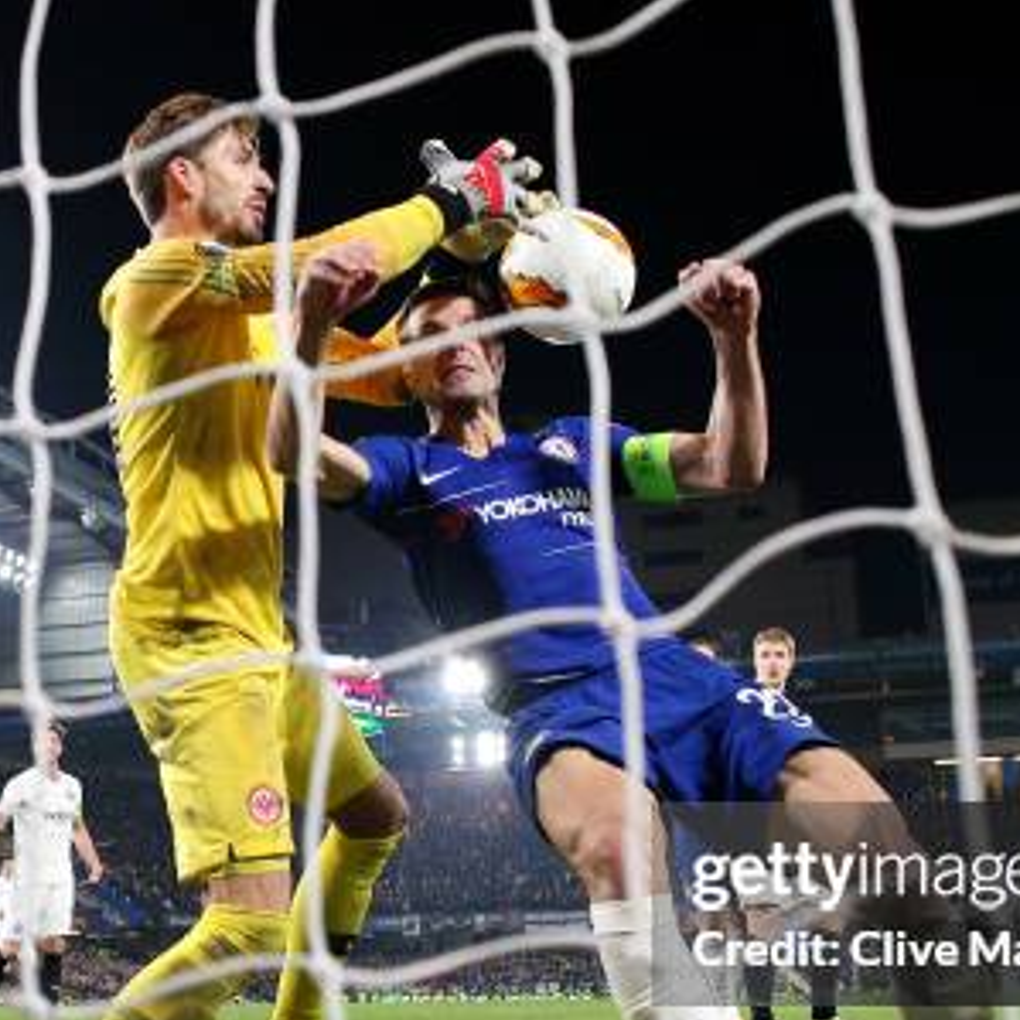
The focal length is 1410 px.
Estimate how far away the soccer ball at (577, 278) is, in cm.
295.7
